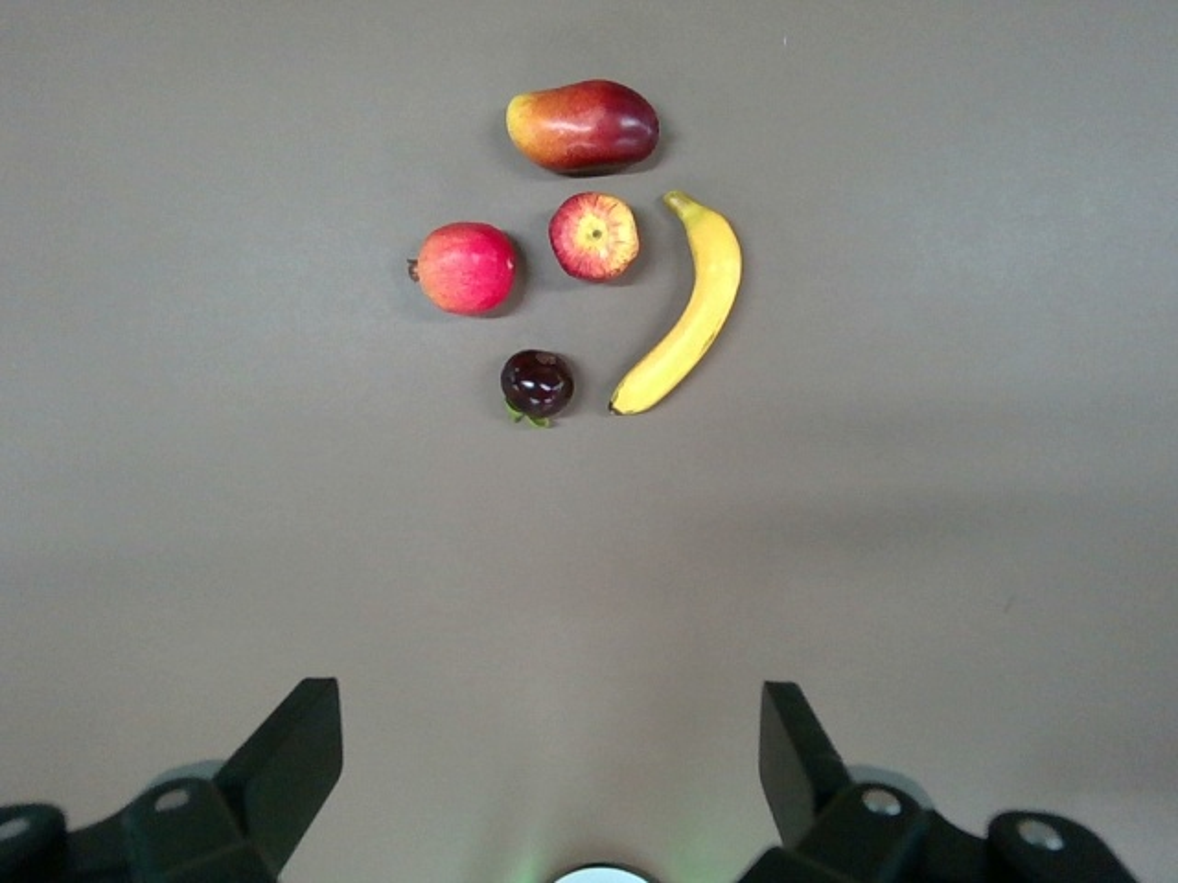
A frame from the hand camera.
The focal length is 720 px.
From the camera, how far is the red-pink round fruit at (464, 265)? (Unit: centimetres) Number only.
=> 56.0
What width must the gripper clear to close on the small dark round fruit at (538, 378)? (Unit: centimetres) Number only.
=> 6.0
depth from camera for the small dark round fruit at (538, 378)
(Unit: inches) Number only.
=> 23.2
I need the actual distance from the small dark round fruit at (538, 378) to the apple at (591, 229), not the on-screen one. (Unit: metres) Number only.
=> 0.126
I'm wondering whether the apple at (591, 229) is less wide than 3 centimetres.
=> no
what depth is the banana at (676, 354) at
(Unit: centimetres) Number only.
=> 59.2
